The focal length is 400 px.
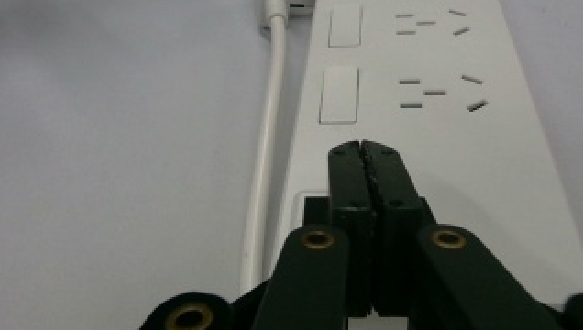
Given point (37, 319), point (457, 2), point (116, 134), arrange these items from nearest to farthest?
1. point (37, 319)
2. point (457, 2)
3. point (116, 134)

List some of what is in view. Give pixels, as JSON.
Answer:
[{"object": "cable", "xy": [270, 112]}]

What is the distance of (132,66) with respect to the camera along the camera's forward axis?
0.225 metres

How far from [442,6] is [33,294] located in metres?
0.199

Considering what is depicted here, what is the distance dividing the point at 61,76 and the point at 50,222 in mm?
101

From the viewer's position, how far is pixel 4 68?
0.244 m

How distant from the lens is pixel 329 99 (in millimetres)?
147

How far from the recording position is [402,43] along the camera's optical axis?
0.162 metres

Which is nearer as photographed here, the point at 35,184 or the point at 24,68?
the point at 35,184

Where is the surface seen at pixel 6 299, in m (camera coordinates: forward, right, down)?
(0.151, -0.100, 0.047)

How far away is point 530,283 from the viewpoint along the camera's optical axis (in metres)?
0.098

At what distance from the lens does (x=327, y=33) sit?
17.4 cm

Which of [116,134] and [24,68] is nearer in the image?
[116,134]

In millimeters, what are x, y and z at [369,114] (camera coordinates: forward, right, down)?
(141, 28, -18)

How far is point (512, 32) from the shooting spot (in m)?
0.191

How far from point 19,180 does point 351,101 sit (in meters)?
0.150

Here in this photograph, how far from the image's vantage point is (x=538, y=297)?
0.302 feet

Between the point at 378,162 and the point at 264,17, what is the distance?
5.92 inches
